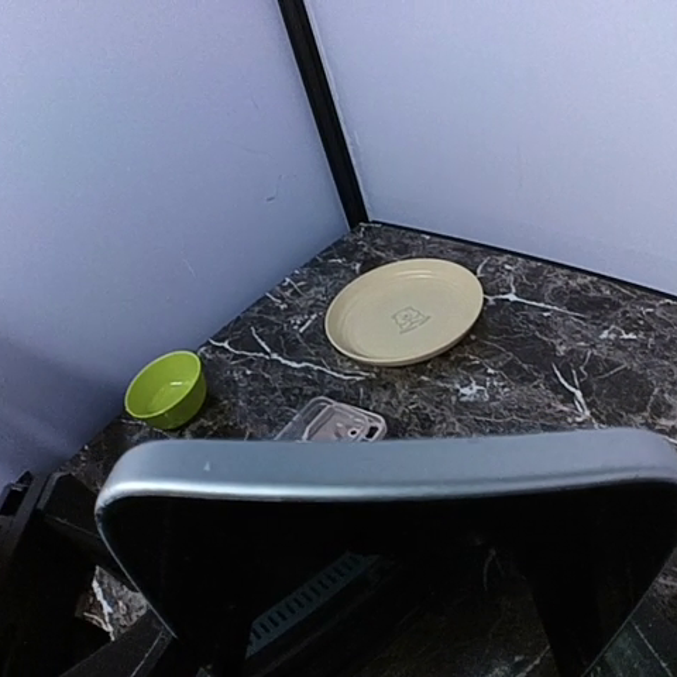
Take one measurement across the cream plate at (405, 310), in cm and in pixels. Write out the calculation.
Real span: about 19.8 cm
Edges: (327, 334), (481, 290)
Apparent span = sqrt((481 - 327)^2 + (334 - 290)^2) = 160 px
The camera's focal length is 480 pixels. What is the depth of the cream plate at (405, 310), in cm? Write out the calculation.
Depth = focal length * real span / apparent span = 480 * 19.8 / 160 = 59.4 cm
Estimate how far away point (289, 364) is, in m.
0.601
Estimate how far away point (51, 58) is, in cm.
42.8
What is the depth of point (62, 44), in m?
0.431
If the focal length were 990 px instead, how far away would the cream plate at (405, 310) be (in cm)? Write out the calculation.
Depth = focal length * real span / apparent span = 990 * 19.8 / 160 = 122.5 cm
